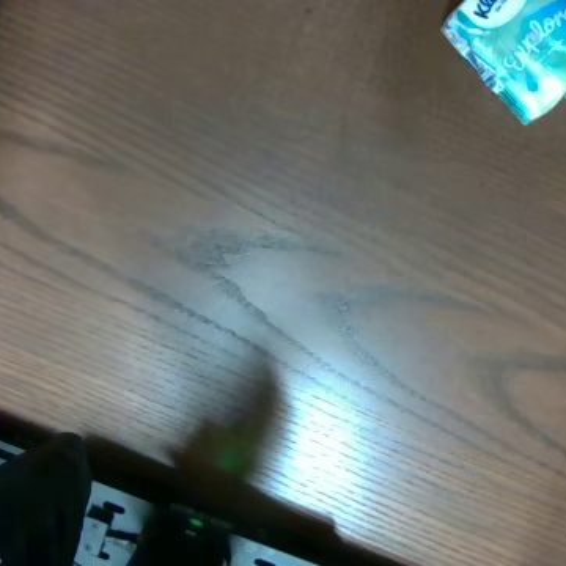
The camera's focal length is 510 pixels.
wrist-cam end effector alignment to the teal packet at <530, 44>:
right by 10.8 cm, up by 6.8 cm
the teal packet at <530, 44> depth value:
26.9 cm
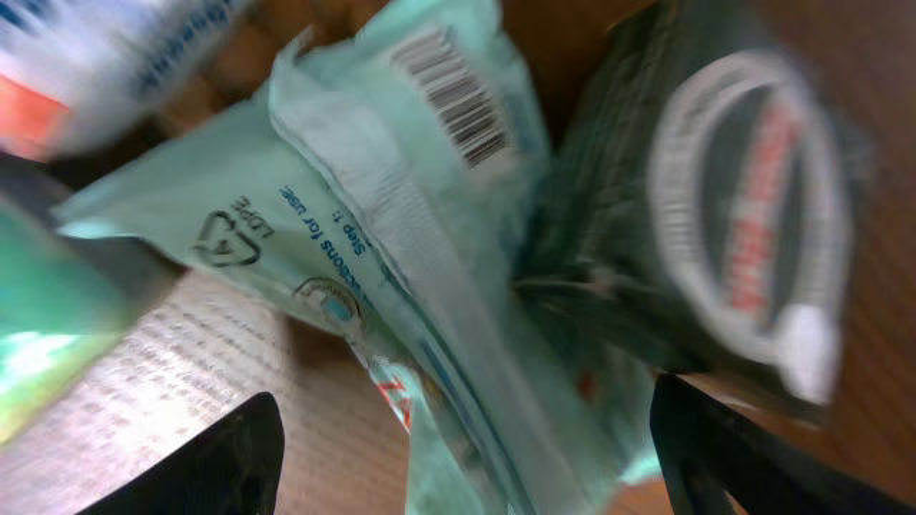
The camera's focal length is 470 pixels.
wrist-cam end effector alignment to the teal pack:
left by 2.6 cm, up by 4.4 cm
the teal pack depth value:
8.2 cm
